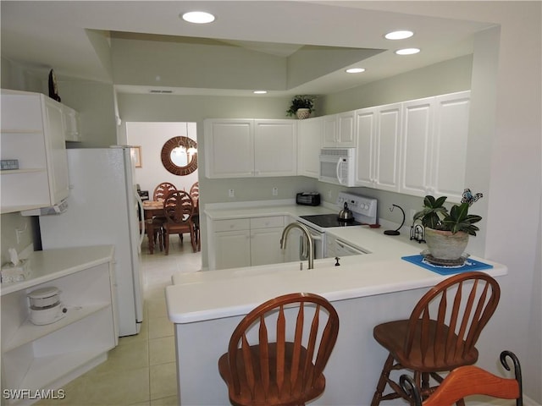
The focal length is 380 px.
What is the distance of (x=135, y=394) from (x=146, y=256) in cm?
361

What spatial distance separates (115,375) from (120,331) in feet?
1.88

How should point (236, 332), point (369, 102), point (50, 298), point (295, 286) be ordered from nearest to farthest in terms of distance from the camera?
point (236, 332) → point (295, 286) → point (50, 298) → point (369, 102)

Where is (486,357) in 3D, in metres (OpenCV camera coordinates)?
(1.33, 0.95, 2.32)

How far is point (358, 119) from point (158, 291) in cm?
301

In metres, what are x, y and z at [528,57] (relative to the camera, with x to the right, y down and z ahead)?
(1.50, -0.85, 2.20)

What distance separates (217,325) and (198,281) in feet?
1.59

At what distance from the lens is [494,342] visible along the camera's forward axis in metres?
2.34

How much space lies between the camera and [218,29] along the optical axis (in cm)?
206

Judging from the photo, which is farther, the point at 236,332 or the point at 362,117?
the point at 362,117

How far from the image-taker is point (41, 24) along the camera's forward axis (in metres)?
1.97

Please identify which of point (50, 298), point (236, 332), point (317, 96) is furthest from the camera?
point (317, 96)

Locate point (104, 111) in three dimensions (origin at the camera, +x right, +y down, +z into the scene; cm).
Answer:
(-167, -92, 377)

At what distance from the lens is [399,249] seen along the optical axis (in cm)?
292

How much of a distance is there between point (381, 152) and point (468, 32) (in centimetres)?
119

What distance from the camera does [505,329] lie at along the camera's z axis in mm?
2367

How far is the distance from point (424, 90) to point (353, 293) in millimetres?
2057

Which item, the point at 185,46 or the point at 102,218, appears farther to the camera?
the point at 185,46

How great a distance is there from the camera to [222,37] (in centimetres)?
222

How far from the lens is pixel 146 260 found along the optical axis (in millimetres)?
5844

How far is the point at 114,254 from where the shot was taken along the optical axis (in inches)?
129

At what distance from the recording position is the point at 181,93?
14.6ft

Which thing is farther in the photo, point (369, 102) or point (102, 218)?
point (369, 102)
